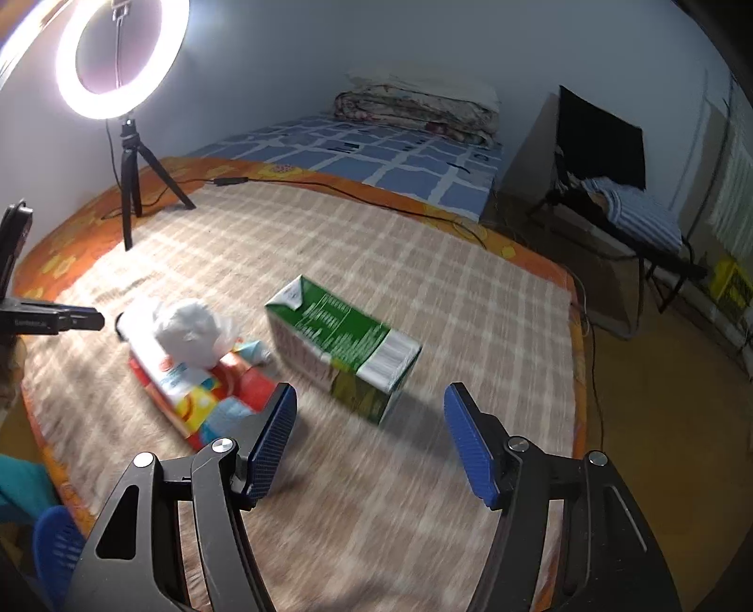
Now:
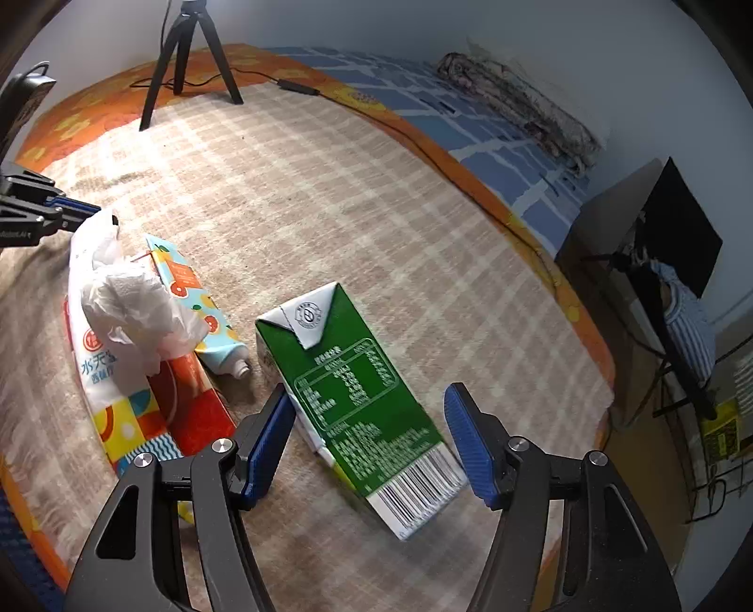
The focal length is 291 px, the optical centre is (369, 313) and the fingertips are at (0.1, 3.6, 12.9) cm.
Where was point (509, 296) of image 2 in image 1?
[439, 258]
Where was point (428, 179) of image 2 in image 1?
[350, 207]
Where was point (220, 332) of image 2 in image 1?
[245, 342]
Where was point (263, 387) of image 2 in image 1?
[283, 368]
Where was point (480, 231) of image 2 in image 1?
[400, 226]
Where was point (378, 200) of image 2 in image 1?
[319, 236]
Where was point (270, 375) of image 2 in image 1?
[284, 346]
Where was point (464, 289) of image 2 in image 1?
[400, 267]
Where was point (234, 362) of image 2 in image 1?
[260, 350]
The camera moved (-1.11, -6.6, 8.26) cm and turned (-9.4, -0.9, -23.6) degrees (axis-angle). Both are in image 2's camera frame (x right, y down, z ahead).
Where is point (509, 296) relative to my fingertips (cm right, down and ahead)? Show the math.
Same point in image 1: (439, 258)
Lens distortion: small
Corrected for the turn = (439, 258) rotated by (9.4, 0.9, 23.6) degrees = (473, 243)
Parallax in y = 243 - 296 = -53 px
Pixels from centre = 243 - 313 = -70 px
Depth = (focal length × move down - pixels from centre × move ahead) / parallax = (291 × (-6.6) - (-70) × 8.26) / (-53) = (-1920.6 - (-578.2)) / (-53) = -1342.4 / (-53) = 25.3 cm
Right of the camera ≈ 13.3 cm
Down from the camera ≈ -1.6 cm
From the fingertips = (right, down, depth) - fingertips = (13.3, -1.6, 25.3) - (0.1, 3.6, 12.9) = (13.2, -5.2, 12.4) cm
Would the fingertips close on that exact spot? no
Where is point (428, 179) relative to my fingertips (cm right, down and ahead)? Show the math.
Same point in image 1: (350, 207)
Lens distortion: too large to triangulate
Estimated depth ≈ 29.3 cm
Right of the camera ≈ 6.5 cm
Down from the camera ≈ -14.8 cm
From the fingertips = (right, down, depth) - fingertips = (6.5, -14.8, 29.3) - (0.1, 3.6, 12.9) = (6.4, -18.4, 16.4) cm
Would the fingertips close on that exact spot? no
